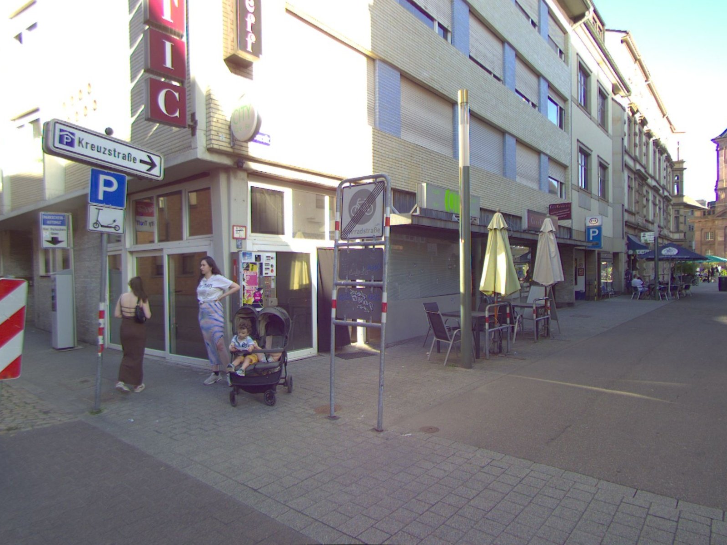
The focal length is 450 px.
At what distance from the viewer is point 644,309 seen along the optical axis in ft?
54.4

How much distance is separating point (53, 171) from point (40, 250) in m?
3.99

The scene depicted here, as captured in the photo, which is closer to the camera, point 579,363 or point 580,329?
point 579,363

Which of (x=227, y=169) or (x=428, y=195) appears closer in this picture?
(x=227, y=169)

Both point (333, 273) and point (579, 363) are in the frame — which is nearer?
point (333, 273)

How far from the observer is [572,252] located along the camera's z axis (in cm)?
2421

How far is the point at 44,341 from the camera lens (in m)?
9.79

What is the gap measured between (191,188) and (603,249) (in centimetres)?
2377

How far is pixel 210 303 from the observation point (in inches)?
245

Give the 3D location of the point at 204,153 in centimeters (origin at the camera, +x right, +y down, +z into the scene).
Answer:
(-227, -164, 635)

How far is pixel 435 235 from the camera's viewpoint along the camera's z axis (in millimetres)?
11192

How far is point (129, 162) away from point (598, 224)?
69.9ft

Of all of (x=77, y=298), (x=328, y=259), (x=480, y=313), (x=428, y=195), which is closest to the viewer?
(x=328, y=259)

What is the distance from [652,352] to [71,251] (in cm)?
1278

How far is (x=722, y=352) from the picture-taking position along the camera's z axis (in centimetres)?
869

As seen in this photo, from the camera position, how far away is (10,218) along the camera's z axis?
1338 centimetres

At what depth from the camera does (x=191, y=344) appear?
945cm

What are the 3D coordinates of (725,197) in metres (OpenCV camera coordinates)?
(56.86, -11.28, 71.82)

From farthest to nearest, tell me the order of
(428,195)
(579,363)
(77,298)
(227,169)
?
(77,298) > (428,195) > (579,363) > (227,169)

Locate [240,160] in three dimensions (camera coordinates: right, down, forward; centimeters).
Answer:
(-188, -165, 678)

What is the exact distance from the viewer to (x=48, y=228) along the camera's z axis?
9500mm

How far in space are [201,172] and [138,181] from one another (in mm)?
1796

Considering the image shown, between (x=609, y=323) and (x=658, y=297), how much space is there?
515 inches
